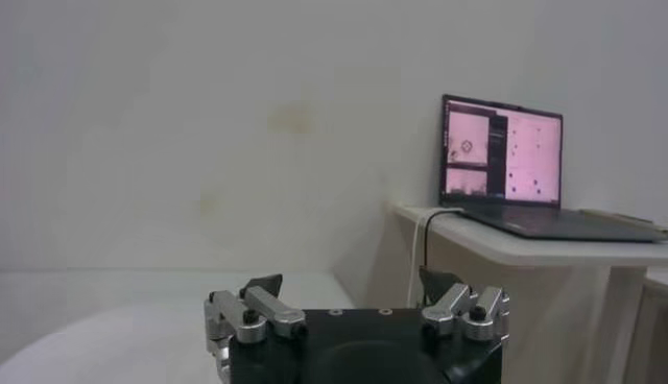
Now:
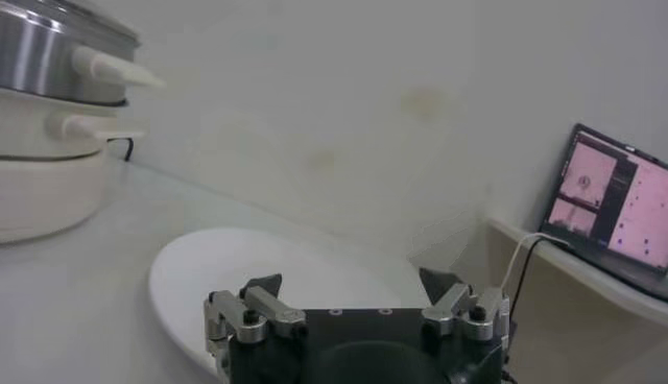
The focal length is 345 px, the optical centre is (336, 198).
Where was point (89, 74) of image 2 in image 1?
out of view
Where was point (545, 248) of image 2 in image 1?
[438, 223]
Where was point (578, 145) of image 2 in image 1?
[451, 114]
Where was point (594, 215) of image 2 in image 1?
[484, 173]
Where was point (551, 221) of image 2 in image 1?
[448, 191]
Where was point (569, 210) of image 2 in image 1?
[461, 175]
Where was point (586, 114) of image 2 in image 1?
[448, 83]
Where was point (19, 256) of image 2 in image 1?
out of view
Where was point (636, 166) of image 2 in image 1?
[506, 118]
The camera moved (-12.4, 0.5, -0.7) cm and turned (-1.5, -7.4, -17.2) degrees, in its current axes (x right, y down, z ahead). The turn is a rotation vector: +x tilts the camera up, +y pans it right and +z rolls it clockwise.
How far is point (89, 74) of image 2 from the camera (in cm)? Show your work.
Match in image 1: out of view, so can't triangulate
Depth ≈ 30.2 cm
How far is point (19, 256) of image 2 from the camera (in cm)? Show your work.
Match in image 1: out of view, so can't triangulate
Depth ≈ 31.9 cm
